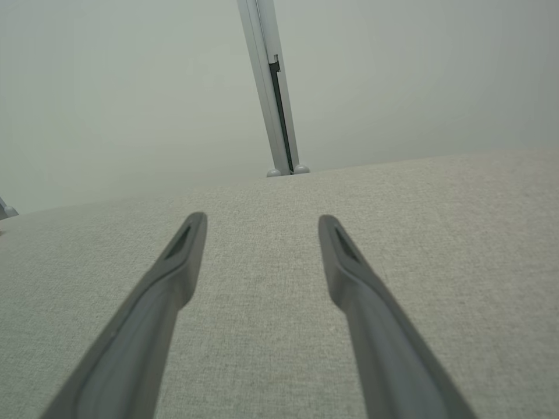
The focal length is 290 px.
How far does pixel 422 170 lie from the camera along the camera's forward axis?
366 millimetres

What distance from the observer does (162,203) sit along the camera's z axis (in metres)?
0.42

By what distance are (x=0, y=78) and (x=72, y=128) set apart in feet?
0.69

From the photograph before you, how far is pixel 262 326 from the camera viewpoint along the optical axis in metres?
0.20

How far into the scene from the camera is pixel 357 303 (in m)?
0.07

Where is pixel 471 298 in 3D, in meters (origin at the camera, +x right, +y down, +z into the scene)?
(0.129, 0.060, 0.196)

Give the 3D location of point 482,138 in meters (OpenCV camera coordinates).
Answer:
(0.433, -0.153, 0.620)

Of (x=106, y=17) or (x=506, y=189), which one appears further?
(x=106, y=17)

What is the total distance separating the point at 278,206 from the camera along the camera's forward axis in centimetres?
33.8

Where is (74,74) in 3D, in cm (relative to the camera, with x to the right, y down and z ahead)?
(-48.9, -32.2, 64.1)

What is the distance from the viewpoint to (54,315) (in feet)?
0.82

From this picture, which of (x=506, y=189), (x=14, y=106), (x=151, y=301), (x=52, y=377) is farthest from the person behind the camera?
(x=14, y=106)

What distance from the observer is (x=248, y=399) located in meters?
0.17

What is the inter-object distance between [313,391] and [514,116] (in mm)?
689

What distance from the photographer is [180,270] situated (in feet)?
0.26

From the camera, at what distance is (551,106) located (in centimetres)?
56.7

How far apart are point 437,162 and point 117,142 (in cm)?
73.4

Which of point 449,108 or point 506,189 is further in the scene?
point 449,108

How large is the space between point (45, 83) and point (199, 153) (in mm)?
416

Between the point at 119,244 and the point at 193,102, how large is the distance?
43.0cm

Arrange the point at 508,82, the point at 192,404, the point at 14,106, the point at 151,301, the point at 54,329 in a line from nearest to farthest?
the point at 151,301 → the point at 192,404 → the point at 54,329 → the point at 508,82 → the point at 14,106

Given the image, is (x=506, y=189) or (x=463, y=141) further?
(x=463, y=141)

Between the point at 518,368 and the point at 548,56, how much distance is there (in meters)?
0.63
